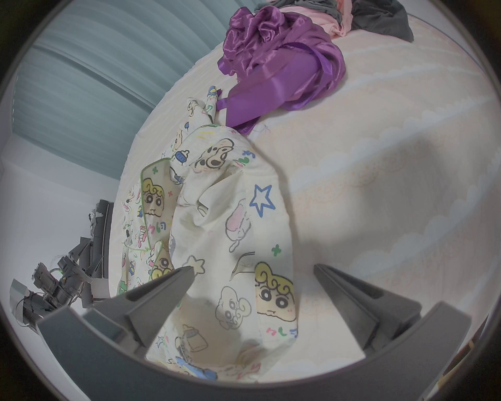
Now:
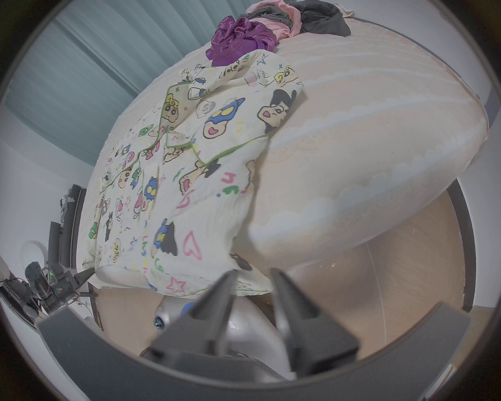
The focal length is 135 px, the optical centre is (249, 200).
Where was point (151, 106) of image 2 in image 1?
[160, 147]
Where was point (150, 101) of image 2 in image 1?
[159, 134]
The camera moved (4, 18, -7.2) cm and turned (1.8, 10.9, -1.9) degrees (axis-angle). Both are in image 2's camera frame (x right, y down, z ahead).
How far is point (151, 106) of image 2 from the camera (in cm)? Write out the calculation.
Match in image 1: (160, 147)
Lens distortion: too large to triangulate
Estimated depth ~ 35.2 cm
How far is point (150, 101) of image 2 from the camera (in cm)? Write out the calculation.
Match in image 1: (159, 134)
Lens distortion: too large to triangulate
Estimated depth ~ 39.8 cm
